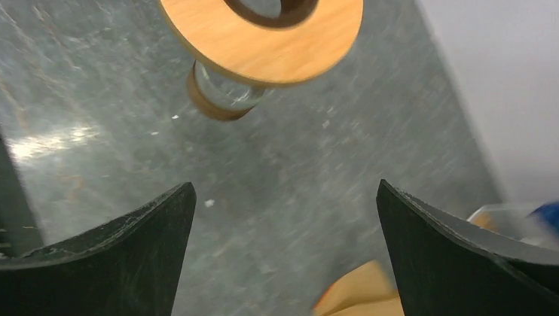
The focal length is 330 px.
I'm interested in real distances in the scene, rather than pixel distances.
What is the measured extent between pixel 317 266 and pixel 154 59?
0.325 metres

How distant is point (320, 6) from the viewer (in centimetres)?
18.5

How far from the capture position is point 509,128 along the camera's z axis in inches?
23.56

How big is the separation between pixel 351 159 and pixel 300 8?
32.5 cm

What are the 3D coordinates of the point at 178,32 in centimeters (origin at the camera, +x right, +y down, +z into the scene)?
(-4.9, -6.1, 15.9)

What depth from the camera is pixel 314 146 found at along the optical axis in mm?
457

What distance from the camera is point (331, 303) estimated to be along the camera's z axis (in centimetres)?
40.1

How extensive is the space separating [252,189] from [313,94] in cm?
17.3

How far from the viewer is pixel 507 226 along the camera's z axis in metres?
0.555

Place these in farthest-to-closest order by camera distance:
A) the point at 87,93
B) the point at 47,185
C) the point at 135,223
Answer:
the point at 87,93 > the point at 47,185 > the point at 135,223

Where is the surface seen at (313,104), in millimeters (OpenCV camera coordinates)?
(49, -78, 471)

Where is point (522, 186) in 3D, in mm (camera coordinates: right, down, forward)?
(477, 57, 617)

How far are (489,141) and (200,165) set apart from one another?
0.578 meters

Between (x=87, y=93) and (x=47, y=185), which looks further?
(x=87, y=93)

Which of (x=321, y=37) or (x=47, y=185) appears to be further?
(x=47, y=185)

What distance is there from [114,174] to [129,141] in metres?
0.038

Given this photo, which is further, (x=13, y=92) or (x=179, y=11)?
(x=13, y=92)

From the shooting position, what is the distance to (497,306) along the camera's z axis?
6.4 centimetres

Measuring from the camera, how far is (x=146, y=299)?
0.100 metres

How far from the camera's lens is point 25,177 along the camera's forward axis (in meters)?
0.305

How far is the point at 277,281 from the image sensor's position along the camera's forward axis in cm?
39.3

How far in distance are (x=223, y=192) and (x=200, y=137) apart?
0.070 m

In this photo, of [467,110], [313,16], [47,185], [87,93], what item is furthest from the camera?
[467,110]
